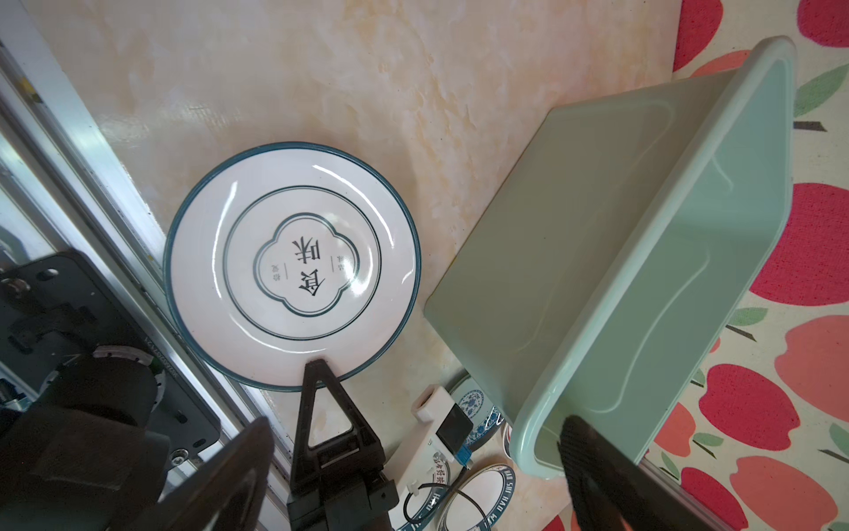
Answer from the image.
So is the white plate seen at x=293, y=255 left of the fingers, or right of them? -> left
Tell me whether the jaws would still fall short of the white plate seen at x=293, y=255 once pushed 9 centimetres along their axis. (Y/N) -> Y
How far left/right, up/down and in/out from the fingertips is the pale green plastic bin seen at x=623, y=238, in cm? -> right 15 centimetres, up 0 centimetres, forward 14 centimetres
